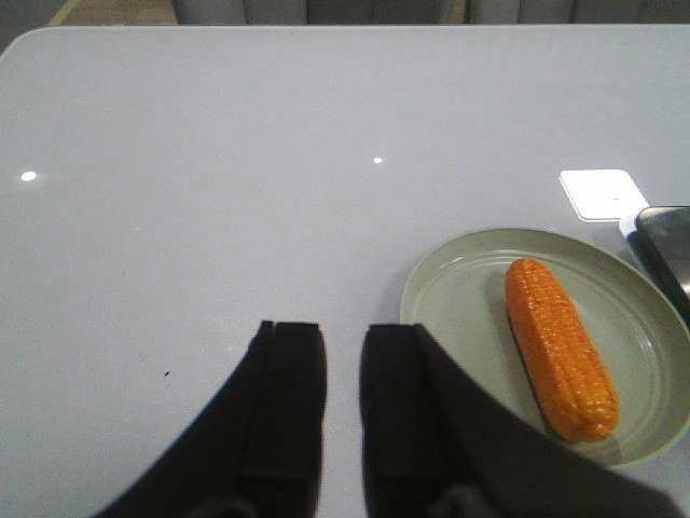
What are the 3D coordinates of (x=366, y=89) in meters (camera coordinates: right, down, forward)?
(0.025, -0.182, 0.662)

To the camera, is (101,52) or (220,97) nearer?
(220,97)

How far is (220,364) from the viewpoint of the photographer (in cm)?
37.5

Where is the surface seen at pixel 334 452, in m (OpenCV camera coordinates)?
(-0.007, 0.135, 0.331)

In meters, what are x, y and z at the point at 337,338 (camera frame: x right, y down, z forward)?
(-0.006, 0.076, 0.391)

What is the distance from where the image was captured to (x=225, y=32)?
2.551ft

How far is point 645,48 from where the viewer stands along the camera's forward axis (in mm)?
755

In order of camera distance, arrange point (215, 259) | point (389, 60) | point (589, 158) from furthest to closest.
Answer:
point (389, 60) → point (589, 158) → point (215, 259)

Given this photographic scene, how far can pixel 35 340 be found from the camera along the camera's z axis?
388mm

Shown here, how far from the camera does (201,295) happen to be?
420 mm

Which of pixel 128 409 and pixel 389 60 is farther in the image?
pixel 389 60

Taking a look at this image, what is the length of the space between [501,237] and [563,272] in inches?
2.14

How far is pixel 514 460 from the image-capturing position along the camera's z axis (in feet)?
0.226

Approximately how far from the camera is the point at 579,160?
557mm

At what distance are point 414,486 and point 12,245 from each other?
48.4cm

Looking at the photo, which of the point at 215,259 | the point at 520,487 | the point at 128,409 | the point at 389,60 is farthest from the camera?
the point at 389,60

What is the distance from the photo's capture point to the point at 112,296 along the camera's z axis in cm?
41.9

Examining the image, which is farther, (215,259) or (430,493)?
(215,259)

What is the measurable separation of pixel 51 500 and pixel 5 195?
12.29 inches

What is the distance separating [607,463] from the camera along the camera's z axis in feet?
1.014

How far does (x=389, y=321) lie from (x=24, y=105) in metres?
0.514

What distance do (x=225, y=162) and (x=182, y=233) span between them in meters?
0.109

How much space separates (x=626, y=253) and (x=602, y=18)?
2.642 feet
